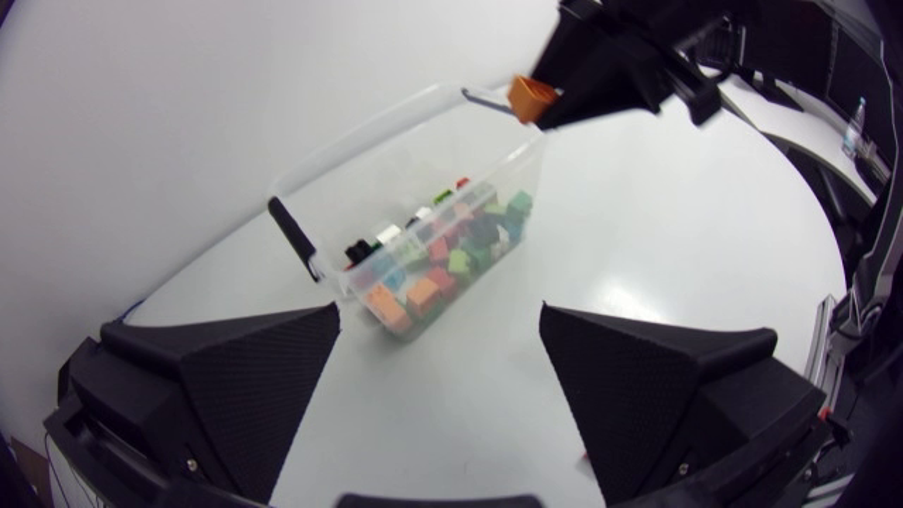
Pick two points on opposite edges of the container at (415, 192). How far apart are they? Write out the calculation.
Real size: about 22.9 cm
Opposite edges: (361, 126), (483, 272)
Size in pixels = sqrt((483 - 361)^2 + (272 - 126)^2) = 190 px
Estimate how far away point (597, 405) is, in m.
0.07
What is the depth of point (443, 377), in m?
0.32
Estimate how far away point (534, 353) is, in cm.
32.3
